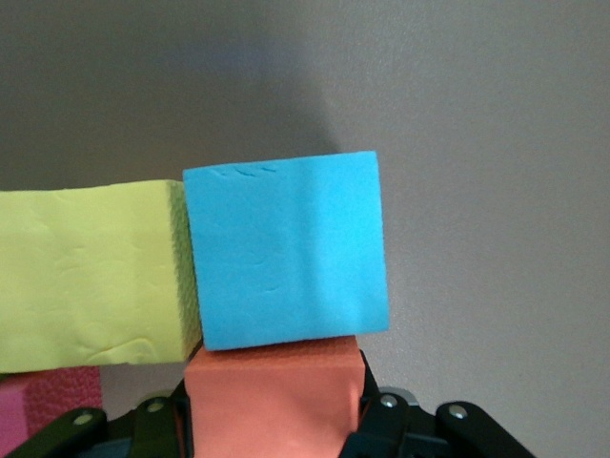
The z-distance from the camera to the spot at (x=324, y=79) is seventeen centimetres.
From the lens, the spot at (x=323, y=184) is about twelve centimetres away.
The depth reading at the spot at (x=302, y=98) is seventeen centimetres.
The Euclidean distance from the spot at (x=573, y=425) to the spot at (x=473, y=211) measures twelve centimetres.
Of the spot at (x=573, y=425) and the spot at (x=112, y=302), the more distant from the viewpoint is the spot at (x=573, y=425).
